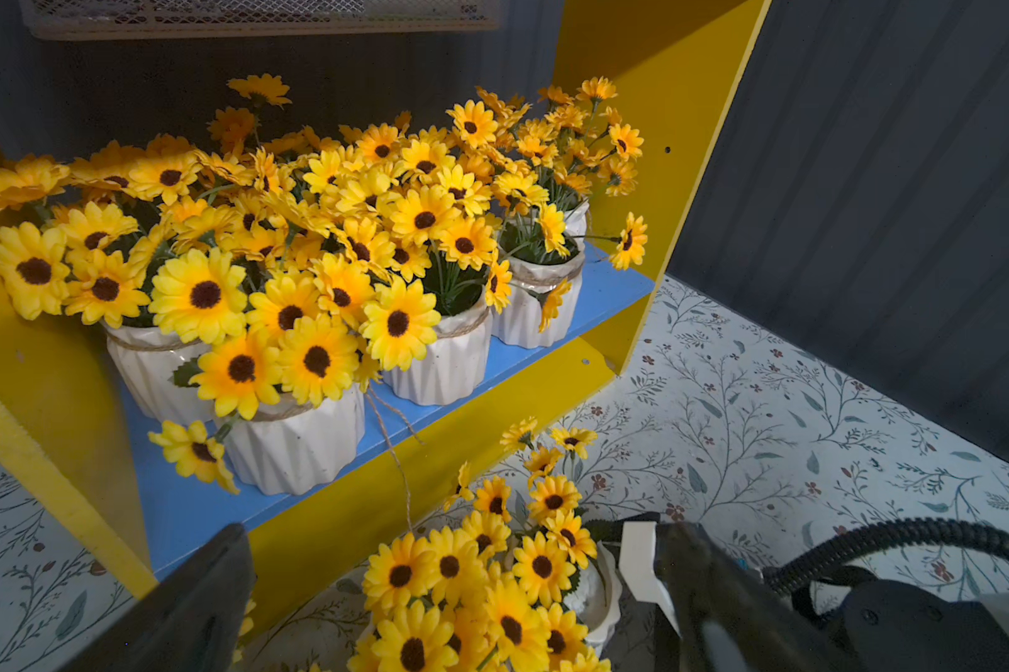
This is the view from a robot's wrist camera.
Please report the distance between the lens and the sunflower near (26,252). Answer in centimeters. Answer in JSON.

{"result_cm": 18.2}

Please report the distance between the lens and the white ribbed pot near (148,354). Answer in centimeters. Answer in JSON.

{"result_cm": 25.9}

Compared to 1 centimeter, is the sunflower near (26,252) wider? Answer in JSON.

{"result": true}

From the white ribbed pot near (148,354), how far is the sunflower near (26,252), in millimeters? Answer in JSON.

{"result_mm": 92}

